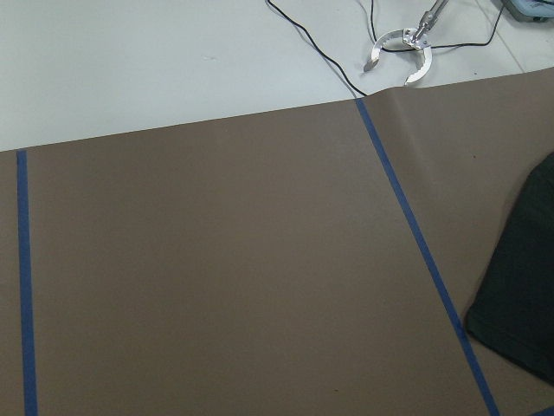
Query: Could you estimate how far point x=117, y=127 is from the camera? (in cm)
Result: 58.0 centimeters
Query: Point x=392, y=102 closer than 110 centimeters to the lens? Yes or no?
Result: yes
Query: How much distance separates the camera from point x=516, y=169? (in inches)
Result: 20.2 inches
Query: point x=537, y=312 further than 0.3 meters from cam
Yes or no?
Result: yes
